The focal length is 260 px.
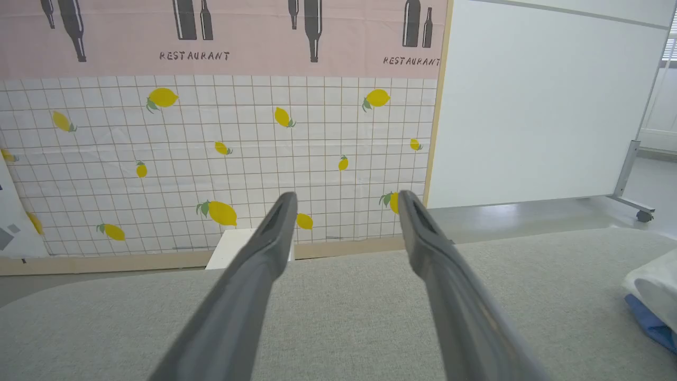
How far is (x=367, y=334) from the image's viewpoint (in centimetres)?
25.4

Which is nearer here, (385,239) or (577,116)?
(385,239)

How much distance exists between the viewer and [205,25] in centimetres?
65.5

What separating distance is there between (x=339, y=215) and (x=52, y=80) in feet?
2.908

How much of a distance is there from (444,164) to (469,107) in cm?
24.8

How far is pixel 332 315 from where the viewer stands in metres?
0.278

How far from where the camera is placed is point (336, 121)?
2.598 ft

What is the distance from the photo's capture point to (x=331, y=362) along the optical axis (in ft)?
0.746

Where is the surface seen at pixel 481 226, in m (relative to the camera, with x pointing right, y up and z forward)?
(0.645, -0.201, 1.156)

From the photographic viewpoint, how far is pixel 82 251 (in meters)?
0.824

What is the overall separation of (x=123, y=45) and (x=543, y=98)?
1.471 meters

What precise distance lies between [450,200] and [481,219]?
184mm

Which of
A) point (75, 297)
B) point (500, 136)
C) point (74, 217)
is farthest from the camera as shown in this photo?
point (500, 136)

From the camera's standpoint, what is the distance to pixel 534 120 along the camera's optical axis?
43.02 inches

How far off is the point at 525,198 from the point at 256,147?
4.101 ft

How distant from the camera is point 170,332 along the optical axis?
261mm

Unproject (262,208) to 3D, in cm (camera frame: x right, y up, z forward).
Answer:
(-24.5, -8.8, 85.8)

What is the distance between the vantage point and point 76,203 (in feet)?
2.516

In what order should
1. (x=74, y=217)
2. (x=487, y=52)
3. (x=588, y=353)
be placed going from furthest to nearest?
(x=487, y=52), (x=74, y=217), (x=588, y=353)

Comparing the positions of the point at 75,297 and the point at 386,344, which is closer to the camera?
the point at 386,344

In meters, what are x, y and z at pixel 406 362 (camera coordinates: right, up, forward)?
(0.062, -0.160, 0.225)

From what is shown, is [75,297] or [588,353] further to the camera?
[75,297]

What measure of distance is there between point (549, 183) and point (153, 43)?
1.638 metres
